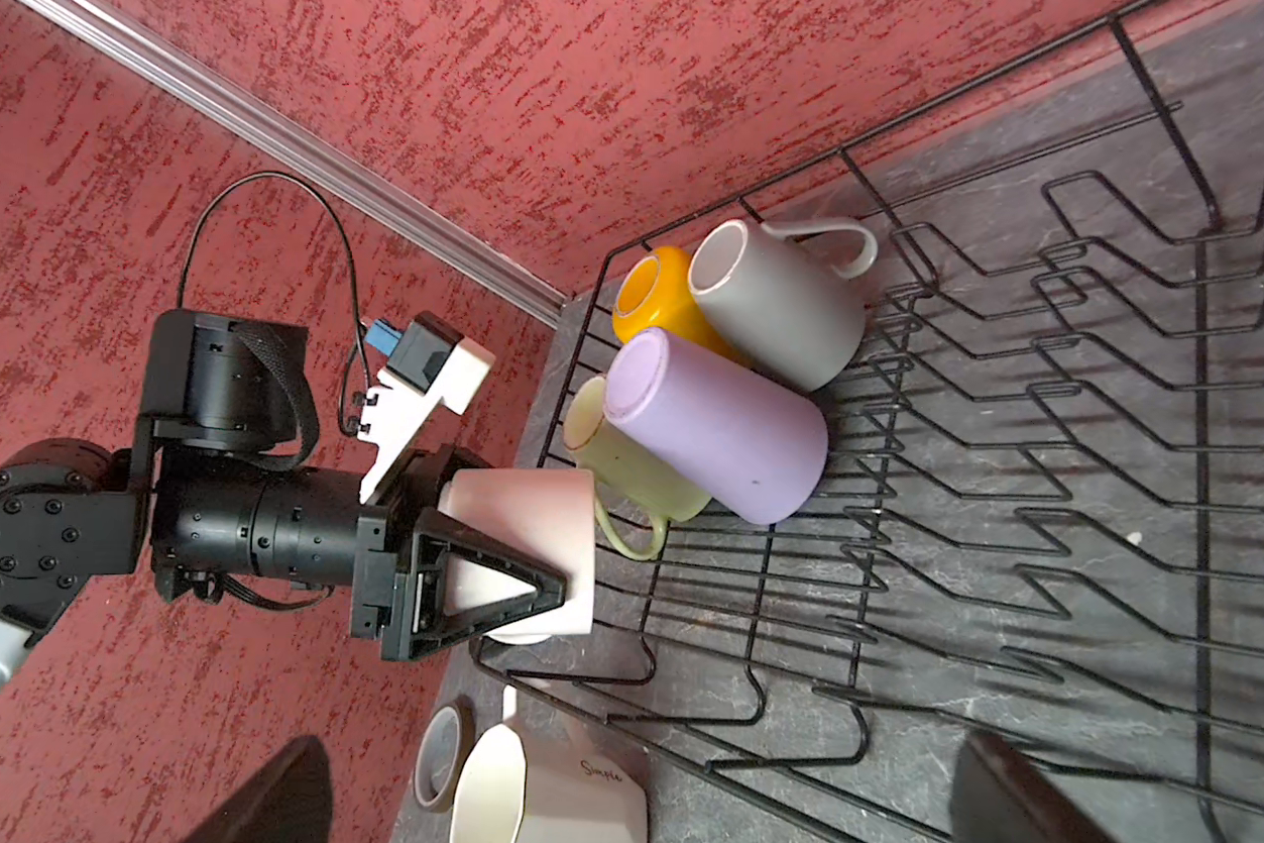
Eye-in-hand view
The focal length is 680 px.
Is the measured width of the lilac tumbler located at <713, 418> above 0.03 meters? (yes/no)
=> yes
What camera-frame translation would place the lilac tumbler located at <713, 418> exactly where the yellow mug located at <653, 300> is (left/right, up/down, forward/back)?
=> left 0.031 meters; up 0.075 meters; forward 0.097 meters
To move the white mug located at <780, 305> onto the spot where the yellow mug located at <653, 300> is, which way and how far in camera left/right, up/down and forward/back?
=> left 0.077 meters; up 0.011 meters; forward 0.064 meters
